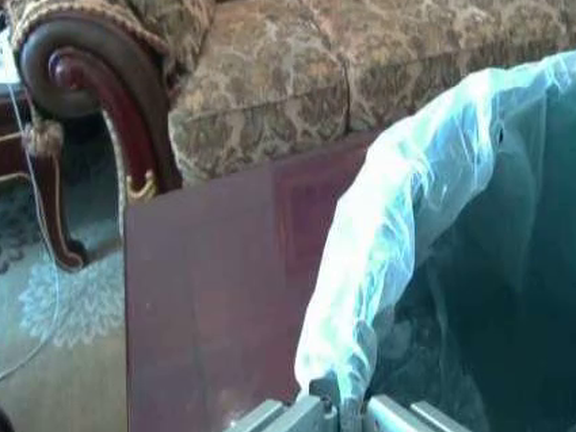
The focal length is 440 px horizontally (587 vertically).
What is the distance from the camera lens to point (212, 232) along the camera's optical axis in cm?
79.6

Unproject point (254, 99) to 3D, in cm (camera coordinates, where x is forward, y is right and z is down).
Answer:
(123.4, -9.0, -24.0)

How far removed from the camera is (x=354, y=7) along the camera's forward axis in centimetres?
148.9

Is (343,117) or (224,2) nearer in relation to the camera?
(343,117)

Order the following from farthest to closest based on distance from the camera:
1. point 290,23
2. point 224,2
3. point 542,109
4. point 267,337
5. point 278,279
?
point 224,2
point 290,23
point 278,279
point 267,337
point 542,109

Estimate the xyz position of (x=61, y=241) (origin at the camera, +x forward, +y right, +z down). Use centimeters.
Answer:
(141.8, -70.6, 6.2)

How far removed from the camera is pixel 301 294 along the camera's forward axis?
67.4cm

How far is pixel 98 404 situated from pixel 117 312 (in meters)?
0.241

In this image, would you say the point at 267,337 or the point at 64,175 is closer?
the point at 267,337

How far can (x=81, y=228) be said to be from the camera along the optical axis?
63.77 inches

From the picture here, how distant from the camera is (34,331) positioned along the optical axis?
1369 mm

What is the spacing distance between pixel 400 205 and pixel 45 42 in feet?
3.661

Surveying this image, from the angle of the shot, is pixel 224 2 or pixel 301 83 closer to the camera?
pixel 301 83

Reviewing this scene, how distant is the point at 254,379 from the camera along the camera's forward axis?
0.588 meters

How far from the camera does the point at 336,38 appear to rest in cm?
137.8

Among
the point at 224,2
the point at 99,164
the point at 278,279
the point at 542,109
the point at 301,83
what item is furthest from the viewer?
the point at 99,164

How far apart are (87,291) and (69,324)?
10.1 centimetres

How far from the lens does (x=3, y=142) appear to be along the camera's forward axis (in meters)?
1.244

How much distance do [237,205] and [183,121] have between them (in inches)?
18.12

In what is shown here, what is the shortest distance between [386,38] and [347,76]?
0.163 meters

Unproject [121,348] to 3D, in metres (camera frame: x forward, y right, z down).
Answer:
(1.292, -0.480, 0.289)

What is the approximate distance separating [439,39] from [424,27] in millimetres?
60

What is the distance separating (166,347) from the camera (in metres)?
0.641
